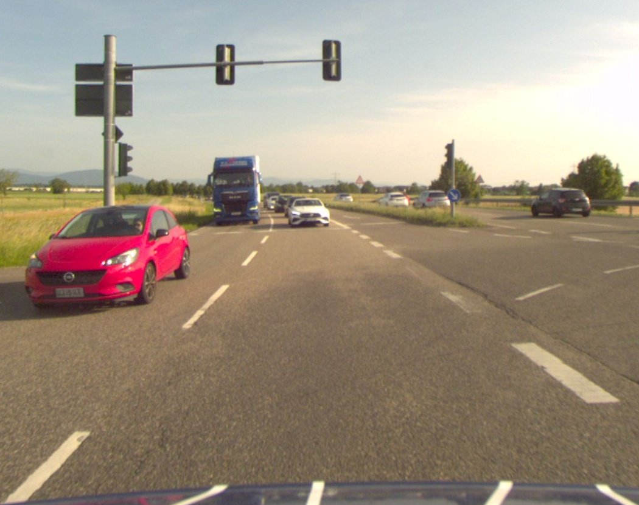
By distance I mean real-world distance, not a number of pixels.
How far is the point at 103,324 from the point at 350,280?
465 cm

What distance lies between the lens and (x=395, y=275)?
1102 cm

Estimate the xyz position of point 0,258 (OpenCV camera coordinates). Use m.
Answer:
(-8.37, 0.12, 14.67)

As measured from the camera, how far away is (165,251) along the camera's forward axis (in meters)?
9.28

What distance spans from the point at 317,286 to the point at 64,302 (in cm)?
430

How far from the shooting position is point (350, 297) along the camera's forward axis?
895cm

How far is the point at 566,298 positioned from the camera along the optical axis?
8294 millimetres

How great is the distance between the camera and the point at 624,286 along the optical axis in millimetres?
9017

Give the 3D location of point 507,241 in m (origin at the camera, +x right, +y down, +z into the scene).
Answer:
(5.80, -0.37, 17.01)

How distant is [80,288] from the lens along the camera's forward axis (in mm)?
7457

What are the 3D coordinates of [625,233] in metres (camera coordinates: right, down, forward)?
(10.21, -0.67, 18.41)

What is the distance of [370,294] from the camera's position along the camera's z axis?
9.11m

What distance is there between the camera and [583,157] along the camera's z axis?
1917 inches

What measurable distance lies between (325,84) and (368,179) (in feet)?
95.6

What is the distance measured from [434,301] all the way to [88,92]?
15.3m

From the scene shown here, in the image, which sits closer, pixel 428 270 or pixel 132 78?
pixel 428 270

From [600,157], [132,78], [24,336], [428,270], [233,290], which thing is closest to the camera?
[24,336]

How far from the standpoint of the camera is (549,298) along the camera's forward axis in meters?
8.32

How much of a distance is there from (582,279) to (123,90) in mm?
15499

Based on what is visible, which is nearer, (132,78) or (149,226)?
(149,226)

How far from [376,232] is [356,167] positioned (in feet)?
86.4

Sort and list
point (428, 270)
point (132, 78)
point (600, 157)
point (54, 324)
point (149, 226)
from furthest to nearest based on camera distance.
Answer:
point (600, 157)
point (132, 78)
point (428, 270)
point (149, 226)
point (54, 324)

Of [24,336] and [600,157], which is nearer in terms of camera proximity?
[24,336]
